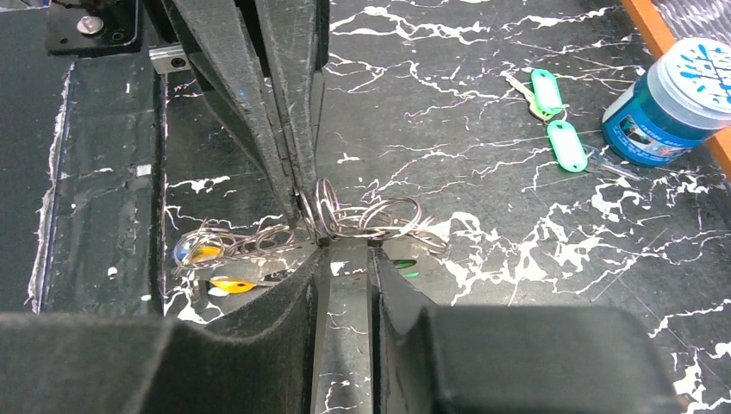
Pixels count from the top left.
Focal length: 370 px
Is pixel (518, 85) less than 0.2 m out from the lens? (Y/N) N
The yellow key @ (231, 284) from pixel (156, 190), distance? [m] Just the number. 0.093
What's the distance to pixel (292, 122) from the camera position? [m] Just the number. 0.125
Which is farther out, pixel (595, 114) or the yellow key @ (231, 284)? pixel (595, 114)
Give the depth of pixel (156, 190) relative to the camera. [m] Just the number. 0.263
